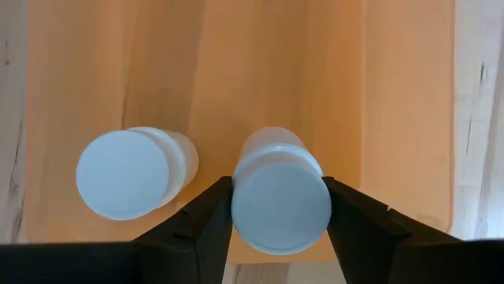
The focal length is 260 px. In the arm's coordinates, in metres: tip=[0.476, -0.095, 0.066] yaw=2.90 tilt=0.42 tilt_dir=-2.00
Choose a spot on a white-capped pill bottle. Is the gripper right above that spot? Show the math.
White-capped pill bottle: at (279, 200)
Spot straight below the gripper: (280, 185)
Offset right in the image ≈ -0.005 m
Offset up in the image ≈ -0.002 m
Image right, in the arm's axes = (cos(yaw), sin(yaw)) = (cos(2.90), sin(2.90)) = (-0.971, 0.239)
Image up, in the arm's axes = (-sin(yaw), cos(yaw)) = (-0.239, -0.971)
Move = offset right × image right + offset up × image up = -0.005 × (-0.971, 0.239) + (-0.002) × (-0.239, -0.971) = (0.005, 0.001) m
Goal = tip + move = (0.476, -0.095) + (0.005, 0.001) = (0.481, -0.094) m
Distance to move = √(0.005² + 0.001²) = 0.005 m
Lined up (within 0.02 m)? 0.005 < 0.02, so yes
